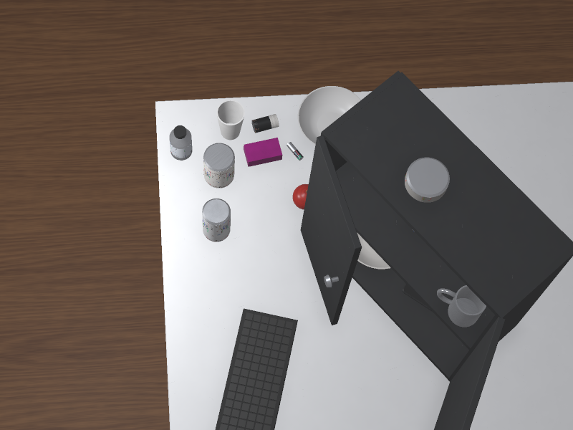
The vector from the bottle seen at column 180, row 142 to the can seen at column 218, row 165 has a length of 11 cm.
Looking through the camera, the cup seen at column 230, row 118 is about 303 cm away.
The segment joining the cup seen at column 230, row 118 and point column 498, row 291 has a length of 94 cm.
